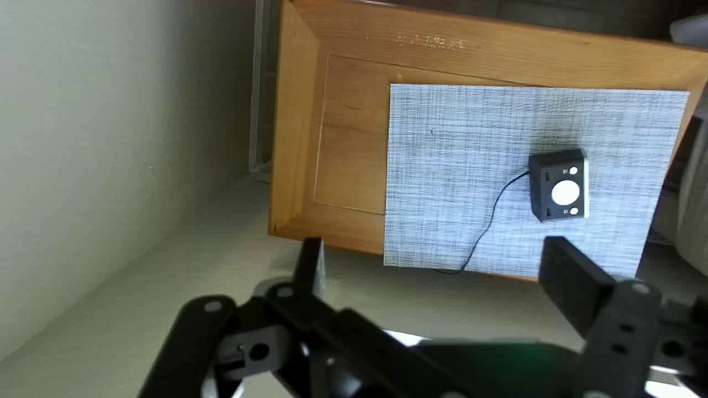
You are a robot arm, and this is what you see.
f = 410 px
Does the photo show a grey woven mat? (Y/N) Y
